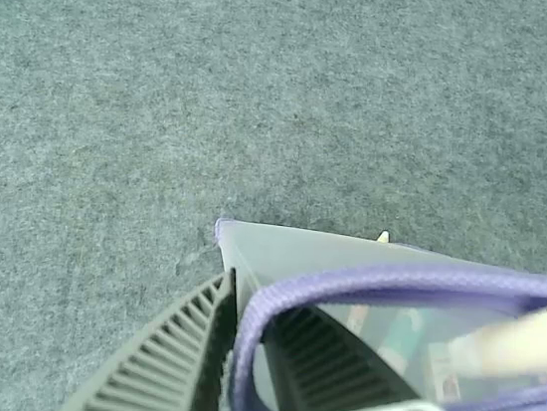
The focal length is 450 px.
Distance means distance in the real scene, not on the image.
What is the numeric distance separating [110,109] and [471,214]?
0.906 ft

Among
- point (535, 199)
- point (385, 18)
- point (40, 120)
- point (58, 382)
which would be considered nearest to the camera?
point (58, 382)

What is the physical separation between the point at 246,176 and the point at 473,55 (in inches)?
8.94

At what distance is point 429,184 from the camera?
340 millimetres

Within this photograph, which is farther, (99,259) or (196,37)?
(196,37)

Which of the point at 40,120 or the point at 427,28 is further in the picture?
the point at 427,28

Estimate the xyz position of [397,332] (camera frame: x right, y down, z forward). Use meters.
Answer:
(0.076, 0.078, 0.275)

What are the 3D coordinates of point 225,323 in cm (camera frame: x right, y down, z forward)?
(-1.3, 3.1, 11.7)

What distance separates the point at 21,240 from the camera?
28.8cm

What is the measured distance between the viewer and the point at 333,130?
344mm

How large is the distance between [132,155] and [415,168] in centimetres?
20.9

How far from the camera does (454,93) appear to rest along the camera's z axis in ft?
1.213

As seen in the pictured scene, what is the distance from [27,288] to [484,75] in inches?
14.99

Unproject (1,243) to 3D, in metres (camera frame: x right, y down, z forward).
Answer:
(-0.173, 0.024, 0.286)

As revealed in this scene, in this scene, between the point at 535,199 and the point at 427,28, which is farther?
the point at 427,28

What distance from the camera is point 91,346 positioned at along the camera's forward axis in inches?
10.80

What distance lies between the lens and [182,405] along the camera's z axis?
0.264ft

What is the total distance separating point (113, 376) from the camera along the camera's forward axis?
3.49 inches

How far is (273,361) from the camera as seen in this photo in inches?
4.16

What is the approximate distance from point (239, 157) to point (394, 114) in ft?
0.424

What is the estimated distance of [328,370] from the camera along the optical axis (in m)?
0.093

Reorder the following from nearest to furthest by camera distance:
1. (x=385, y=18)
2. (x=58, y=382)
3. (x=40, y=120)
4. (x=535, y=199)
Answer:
(x=58, y=382)
(x=40, y=120)
(x=535, y=199)
(x=385, y=18)

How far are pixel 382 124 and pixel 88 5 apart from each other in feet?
0.806
